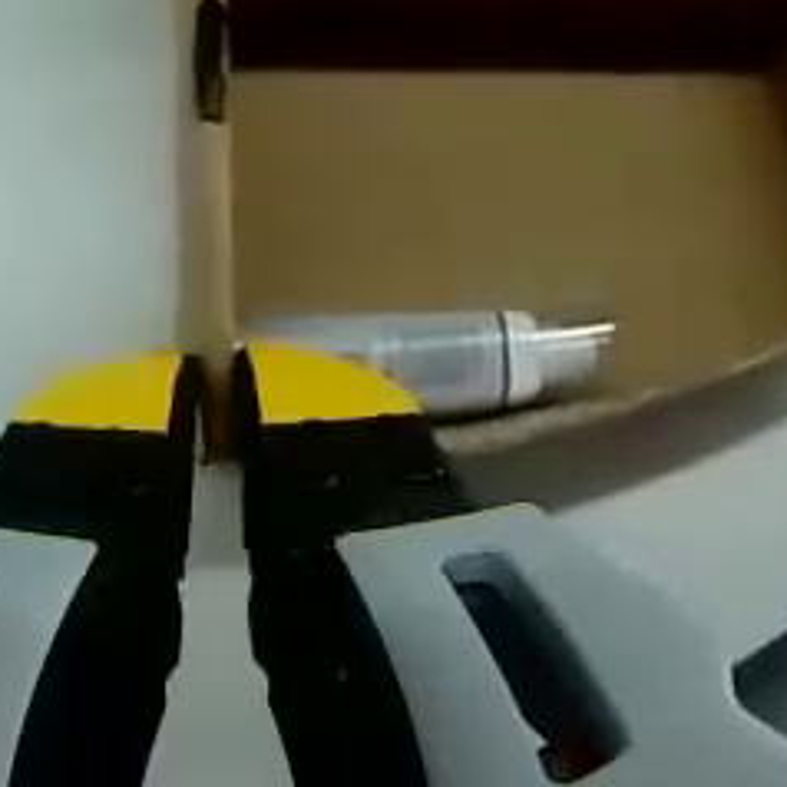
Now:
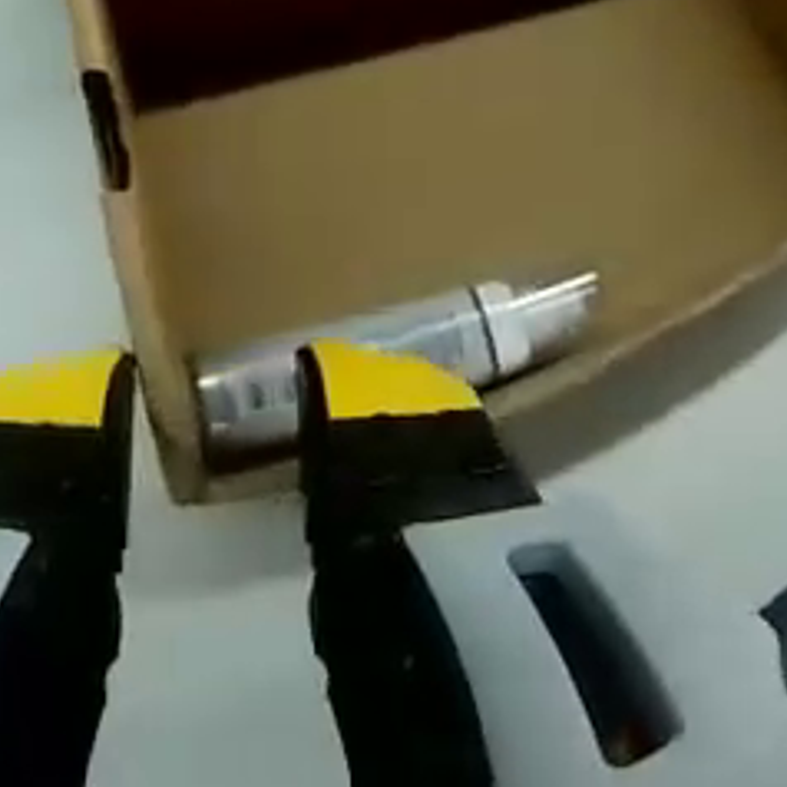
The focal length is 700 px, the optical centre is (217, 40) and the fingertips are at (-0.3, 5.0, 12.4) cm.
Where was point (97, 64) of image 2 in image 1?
out of view
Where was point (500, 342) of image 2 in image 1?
[515, 370]
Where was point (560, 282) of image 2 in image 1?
[580, 326]
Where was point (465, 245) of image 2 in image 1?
[498, 270]
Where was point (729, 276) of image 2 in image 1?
[722, 361]
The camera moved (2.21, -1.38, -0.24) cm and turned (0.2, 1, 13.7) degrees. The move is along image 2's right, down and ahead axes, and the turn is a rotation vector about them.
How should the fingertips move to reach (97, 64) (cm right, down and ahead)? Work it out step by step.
In image 1: out of view, so can't triangulate
Depth by eye ≈ 15.1 cm
Right of the camera = (x - centre x) × depth / focal length = (97 - 217) × 15.1 / 700 = -2.6 cm
Down from the camera = (y - centre y) × depth / focal length = (64 - 40) × 15.1 / 700 = 0.5 cm
From the fingertips = (right, down, depth) - fingertips = (-2.6, 0.5, 15.1) - (-0.3, 5.0, 12.4) = (-2.3, -4.5, 2.7) cm
Would the fingertips close on that exact spot? no
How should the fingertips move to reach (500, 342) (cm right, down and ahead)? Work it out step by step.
In image 1: (515, 370)
Lens distortion: too large to triangulate
Depth by eye ≈ 16.6 cm
Right of the camera ≈ 7.7 cm
Down from the camera ≈ 8.2 cm
From the fingertips = (right, down, depth) - fingertips = (7.7, 8.2, 16.6) - (-0.3, 5.0, 12.4) = (8.0, 3.2, 4.2) cm
Would the fingertips close on that exact spot? no
